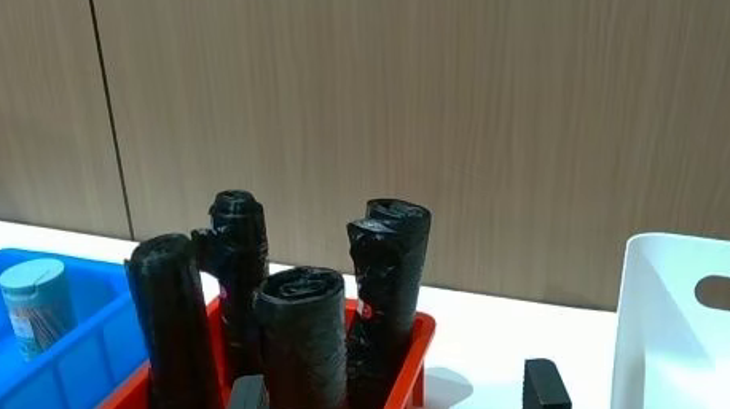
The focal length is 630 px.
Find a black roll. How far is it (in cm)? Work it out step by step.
Pixel: (184, 400)
Edge pixels: (146, 347), (210, 338)
Apparent size = √((210 - 146)² + (347 - 338)²) = 65 px
True size ≈ 3.7 cm
Distance from the camera = focal length · true size / apparent size = 630 · 3.7 / 65 = 35.9 cm
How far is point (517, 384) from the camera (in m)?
0.511
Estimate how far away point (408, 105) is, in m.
0.599
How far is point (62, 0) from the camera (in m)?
0.673
